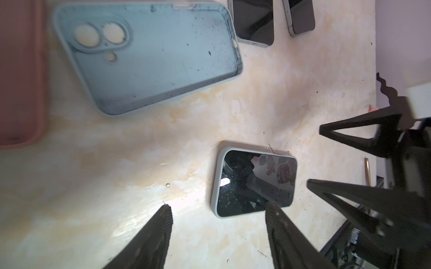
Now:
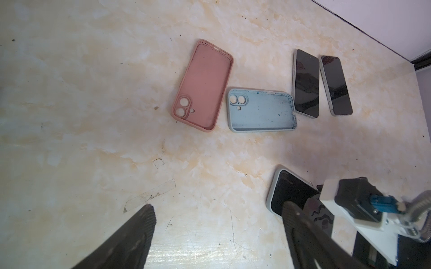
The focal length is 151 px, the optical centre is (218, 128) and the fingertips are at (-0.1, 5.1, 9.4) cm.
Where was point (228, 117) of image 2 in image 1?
[81, 87]
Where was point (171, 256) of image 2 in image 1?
out of view
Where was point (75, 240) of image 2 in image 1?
out of view
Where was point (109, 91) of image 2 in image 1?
out of view
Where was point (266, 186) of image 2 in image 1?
[207, 183]
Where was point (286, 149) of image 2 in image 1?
[230, 111]
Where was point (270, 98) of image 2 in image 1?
[186, 19]
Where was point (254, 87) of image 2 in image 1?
out of view
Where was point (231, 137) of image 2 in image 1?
[113, 130]
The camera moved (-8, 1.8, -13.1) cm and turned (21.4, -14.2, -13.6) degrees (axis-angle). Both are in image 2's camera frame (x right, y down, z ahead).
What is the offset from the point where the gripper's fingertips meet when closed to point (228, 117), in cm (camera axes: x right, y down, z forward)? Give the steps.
Match in image 1: (81, 87)
Lens distortion: small
With the camera's turn undone = (81, 87) rotated by (-21.4, 14.2, 13.6) degrees = (147, 125)
Parallax in x = 147 - 228 = -81 px
Pixels from centre = 147 - 218 = -71 px
Depth = (focal length · move right - pixels from centre · move ahead) / parallax = (151 · (-8) - (-71) · (-13.1)) / (-81) = (-1208 - 930.1) / (-81) = -2138.1 / (-81) = 26.4 cm
Right of the camera = (x - centre x) · depth / focal length = (228 - 218) · 26.4 / 151 = 1.7 cm
Down from the camera = (y - centre y) · depth / focal length = (117 - 128) · 26.4 / 151 = -1.9 cm
Offset = (right, down, depth) - fingertips = (1.7, -1.9, 26.4) - (-0.1, 5.1, 9.4) = (1.8, -7.0, 17.0) cm
Between the fingers? no
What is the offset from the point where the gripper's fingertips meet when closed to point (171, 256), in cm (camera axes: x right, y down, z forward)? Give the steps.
Match in image 1: out of view, so can't triangulate
Depth by eye ≈ 20.0 cm
Right of the camera ≈ -6.2 cm
Down from the camera ≈ 15.9 cm
Offset = (right, down, depth) - fingertips = (-6.2, 15.9, 20.0) - (-0.1, 5.1, 9.4) = (-6.1, 10.8, 10.6) cm
Between the fingers? no
